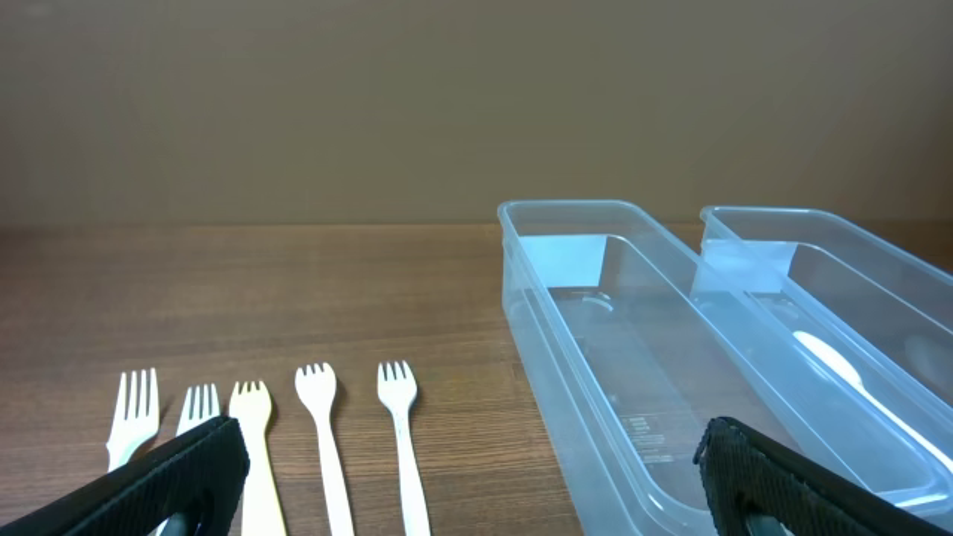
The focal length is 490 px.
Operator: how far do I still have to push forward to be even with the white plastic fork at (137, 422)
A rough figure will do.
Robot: Looks like 17 centimeters.
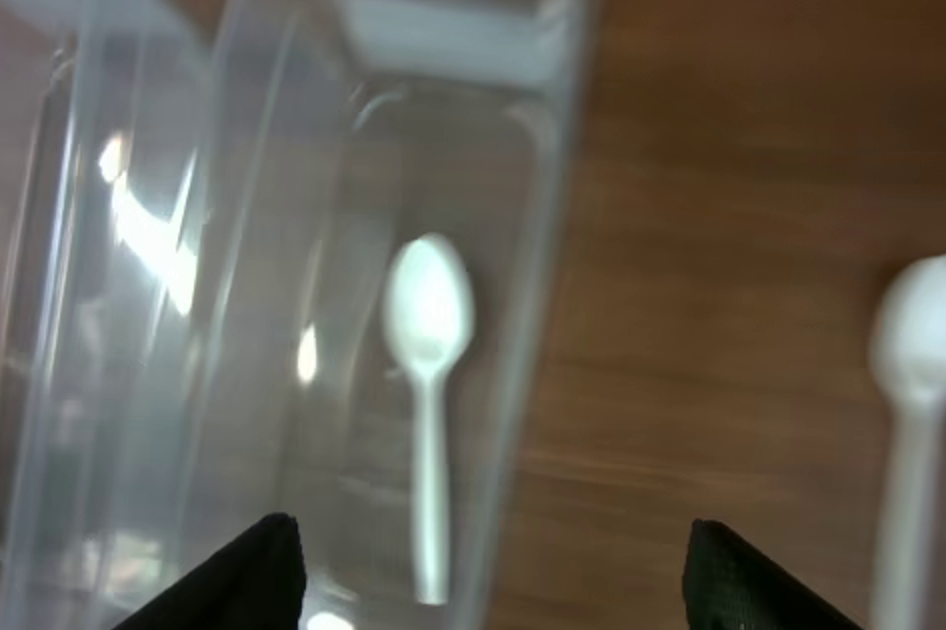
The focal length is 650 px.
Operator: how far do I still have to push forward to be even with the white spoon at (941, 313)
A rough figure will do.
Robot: Looks like 17 centimeters.
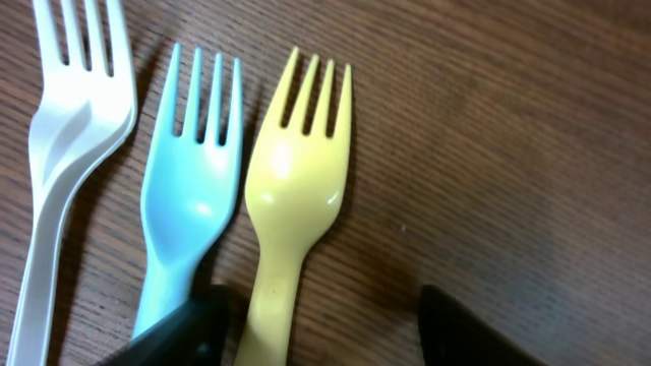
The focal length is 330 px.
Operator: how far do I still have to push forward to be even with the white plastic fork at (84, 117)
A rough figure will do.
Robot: Looks like 2 centimeters.
